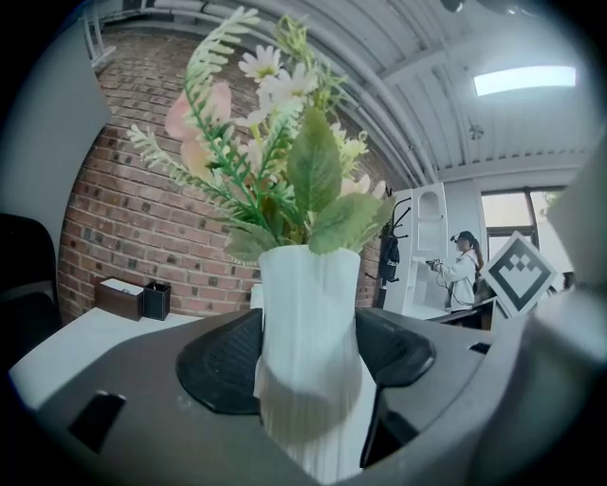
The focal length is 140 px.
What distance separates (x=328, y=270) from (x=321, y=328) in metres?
0.032

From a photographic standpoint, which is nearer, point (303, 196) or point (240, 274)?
point (303, 196)

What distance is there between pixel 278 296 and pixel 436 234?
1.396 metres

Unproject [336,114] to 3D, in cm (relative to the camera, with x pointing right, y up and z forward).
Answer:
(28.0, 114.1, 101.7)

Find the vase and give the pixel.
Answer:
(307, 380)

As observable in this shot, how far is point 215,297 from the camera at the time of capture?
0.556 m

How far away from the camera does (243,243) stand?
0.090 meters

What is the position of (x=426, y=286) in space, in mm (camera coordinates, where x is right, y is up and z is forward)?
(1706, -625, 1613)

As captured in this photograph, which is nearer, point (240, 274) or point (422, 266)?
point (240, 274)

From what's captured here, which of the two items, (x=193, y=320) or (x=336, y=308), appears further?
(x=193, y=320)

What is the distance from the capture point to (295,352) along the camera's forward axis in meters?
0.066

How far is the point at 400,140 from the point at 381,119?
0.373 m

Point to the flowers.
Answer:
(275, 142)

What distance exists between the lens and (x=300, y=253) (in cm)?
7.1

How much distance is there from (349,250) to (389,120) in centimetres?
174.7

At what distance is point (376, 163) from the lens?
1.352 meters

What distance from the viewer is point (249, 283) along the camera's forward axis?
64.7 cm

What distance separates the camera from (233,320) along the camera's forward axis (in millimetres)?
65

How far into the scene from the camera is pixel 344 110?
1093 millimetres
